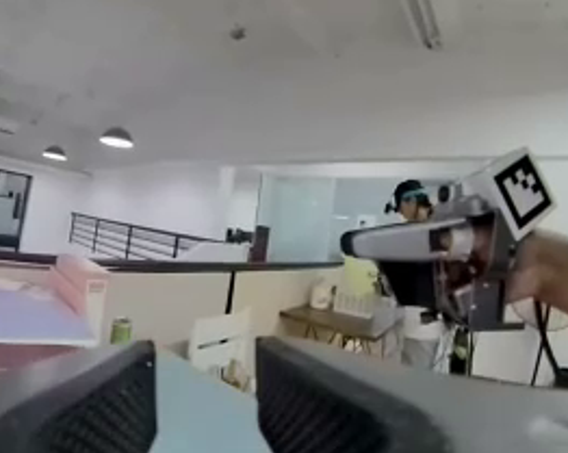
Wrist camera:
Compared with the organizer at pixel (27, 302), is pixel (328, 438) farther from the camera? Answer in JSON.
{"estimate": false}
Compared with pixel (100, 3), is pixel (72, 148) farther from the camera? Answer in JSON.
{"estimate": true}
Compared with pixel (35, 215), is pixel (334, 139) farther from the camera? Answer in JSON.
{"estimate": false}
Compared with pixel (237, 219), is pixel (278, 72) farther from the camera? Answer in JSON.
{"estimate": false}
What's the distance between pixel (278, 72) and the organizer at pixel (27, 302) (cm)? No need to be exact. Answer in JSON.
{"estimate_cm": 442}
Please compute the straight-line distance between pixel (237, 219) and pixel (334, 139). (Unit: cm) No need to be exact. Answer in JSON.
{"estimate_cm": 256}
